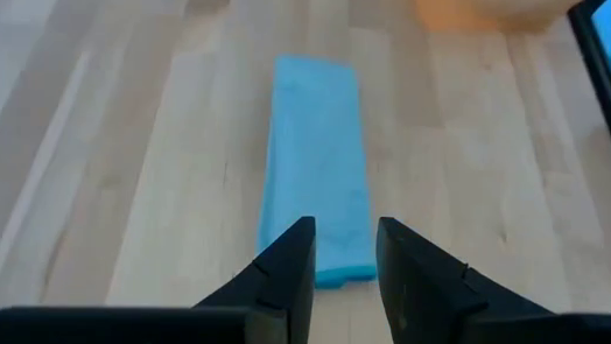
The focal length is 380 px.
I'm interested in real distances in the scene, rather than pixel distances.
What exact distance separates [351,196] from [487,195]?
13.7 centimetres

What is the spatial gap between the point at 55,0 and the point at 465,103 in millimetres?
465

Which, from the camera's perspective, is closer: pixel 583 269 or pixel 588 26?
pixel 583 269

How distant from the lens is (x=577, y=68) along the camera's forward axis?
429 mm

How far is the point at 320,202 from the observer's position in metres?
0.302

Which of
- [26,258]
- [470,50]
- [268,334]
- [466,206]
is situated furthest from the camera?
[470,50]

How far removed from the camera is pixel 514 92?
1.327 feet

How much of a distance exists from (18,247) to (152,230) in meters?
0.101

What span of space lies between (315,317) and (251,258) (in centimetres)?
6.9

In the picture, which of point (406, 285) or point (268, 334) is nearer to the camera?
point (268, 334)

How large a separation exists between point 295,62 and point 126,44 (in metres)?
0.186

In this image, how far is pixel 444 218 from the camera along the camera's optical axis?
0.333m

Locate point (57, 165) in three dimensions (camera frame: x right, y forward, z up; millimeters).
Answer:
(-217, 332, 6)

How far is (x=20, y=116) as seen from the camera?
0.352m

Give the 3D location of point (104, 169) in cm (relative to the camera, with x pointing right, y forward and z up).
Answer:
(-17.6, 33.3, 0.2)

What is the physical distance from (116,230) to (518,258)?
340 millimetres

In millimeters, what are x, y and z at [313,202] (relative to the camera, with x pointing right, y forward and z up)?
(6, 301, -24)

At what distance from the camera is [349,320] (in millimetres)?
290

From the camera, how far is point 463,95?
0.399m

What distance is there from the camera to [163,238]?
1.014ft

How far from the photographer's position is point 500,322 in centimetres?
4.8

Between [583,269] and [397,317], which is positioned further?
[583,269]

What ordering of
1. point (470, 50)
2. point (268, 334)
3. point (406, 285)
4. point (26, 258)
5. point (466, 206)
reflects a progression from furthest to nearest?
point (470, 50)
point (466, 206)
point (26, 258)
point (406, 285)
point (268, 334)
